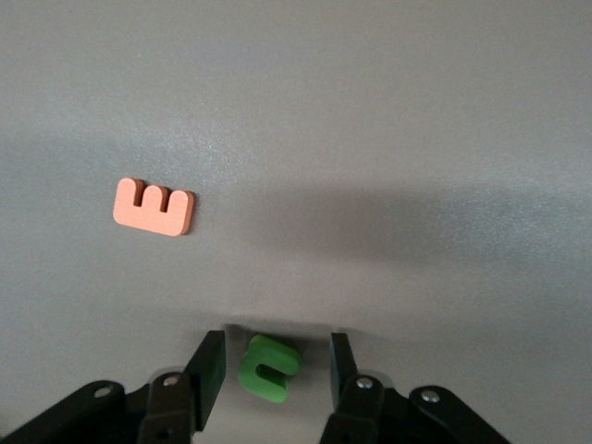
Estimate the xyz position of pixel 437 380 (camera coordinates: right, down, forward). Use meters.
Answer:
(0.063, 0.071, 0.162)

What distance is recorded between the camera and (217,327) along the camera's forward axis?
0.165m

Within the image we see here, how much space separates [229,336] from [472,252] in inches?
4.52

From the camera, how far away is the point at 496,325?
0.521 feet

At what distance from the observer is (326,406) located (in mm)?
166

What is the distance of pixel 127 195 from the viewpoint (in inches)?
6.04

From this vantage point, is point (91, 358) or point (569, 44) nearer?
point (569, 44)

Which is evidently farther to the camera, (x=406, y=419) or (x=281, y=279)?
(x=281, y=279)

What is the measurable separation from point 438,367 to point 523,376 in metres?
0.038

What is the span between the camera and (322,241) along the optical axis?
159 millimetres

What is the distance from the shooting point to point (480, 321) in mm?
159

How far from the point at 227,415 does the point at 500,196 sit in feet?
0.523

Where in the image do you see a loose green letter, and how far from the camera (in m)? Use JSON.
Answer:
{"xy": [269, 368], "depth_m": 0.164}

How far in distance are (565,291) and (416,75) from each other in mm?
115

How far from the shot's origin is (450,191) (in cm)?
15.4

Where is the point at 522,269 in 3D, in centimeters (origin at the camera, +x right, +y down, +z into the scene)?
(9.8, 1.9, 15.6)

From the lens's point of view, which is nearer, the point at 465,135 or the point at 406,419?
the point at 406,419

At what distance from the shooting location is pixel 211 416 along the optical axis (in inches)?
6.65
